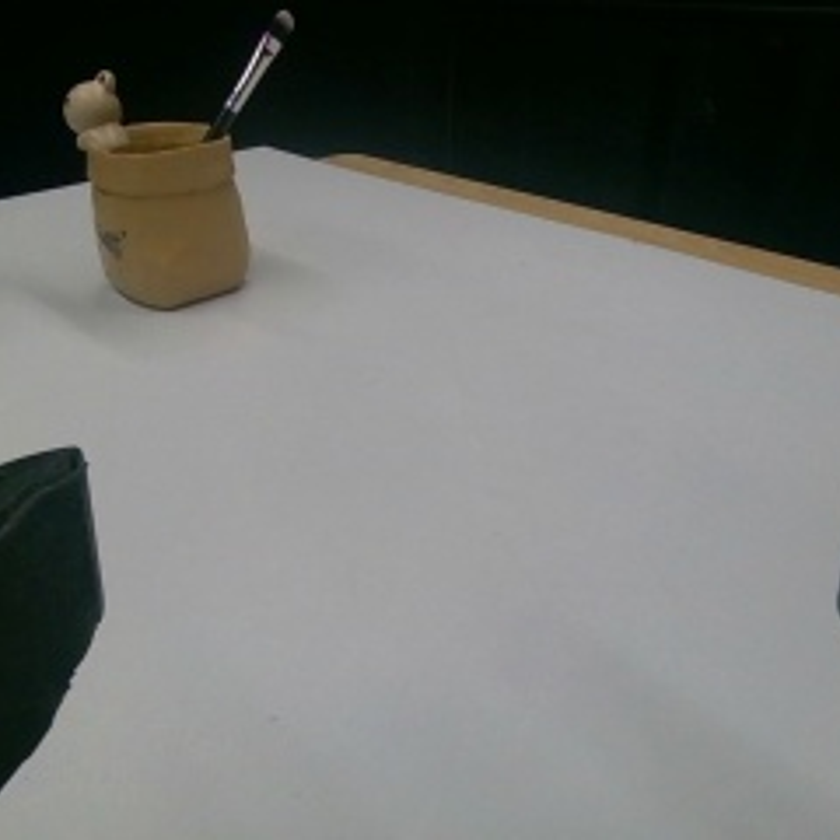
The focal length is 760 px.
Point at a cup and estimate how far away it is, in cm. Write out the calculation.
Position in the image: (166, 194)
Endpoints: (95, 225), (240, 201)
Size in the image = √((240 - 95)² + (225 - 201)²) = 147 px
True size ≈ 7.2 cm
Distance = focal length · true size / size in the image = 760 · 7.2 / 147 = 37.2 cm
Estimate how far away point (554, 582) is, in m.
0.214
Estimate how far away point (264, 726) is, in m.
0.175
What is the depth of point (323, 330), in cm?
36.0
